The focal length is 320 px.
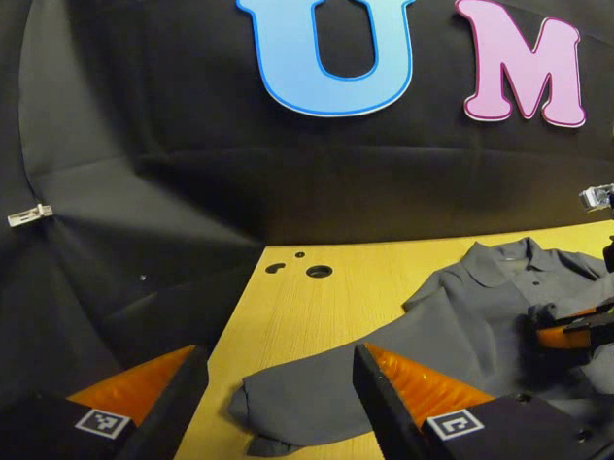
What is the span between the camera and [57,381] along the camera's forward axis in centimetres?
40.4

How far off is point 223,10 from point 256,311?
0.627 meters

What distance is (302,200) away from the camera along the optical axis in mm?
661

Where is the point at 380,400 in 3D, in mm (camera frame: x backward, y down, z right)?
(-100, 74, 29)

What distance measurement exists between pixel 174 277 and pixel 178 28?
619 millimetres

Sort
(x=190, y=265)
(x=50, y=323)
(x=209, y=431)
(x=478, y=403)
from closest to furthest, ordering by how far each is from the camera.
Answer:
1. (x=478, y=403)
2. (x=209, y=431)
3. (x=50, y=323)
4. (x=190, y=265)

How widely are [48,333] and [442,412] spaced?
0.680m

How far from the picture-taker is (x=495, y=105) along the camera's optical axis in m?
0.499

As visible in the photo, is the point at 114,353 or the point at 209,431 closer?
the point at 209,431

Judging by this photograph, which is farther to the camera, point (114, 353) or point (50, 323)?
point (114, 353)

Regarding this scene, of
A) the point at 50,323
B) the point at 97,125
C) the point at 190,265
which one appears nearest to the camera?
the point at 50,323

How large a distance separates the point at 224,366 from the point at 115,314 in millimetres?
375

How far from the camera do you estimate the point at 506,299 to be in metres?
0.449

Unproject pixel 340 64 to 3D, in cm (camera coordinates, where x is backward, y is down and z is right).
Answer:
(-48.4, -33.5, 6.6)

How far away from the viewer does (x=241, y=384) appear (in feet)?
1.139

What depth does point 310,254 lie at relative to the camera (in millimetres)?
714

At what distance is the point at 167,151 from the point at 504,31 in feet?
2.541

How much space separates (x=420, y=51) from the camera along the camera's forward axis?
464 mm

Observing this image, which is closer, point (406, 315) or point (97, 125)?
point (406, 315)

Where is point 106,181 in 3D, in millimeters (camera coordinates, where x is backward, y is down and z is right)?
(-553, -111, -424)

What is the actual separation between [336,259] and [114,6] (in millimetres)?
810

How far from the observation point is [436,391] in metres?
0.094

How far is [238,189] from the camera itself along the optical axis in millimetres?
642
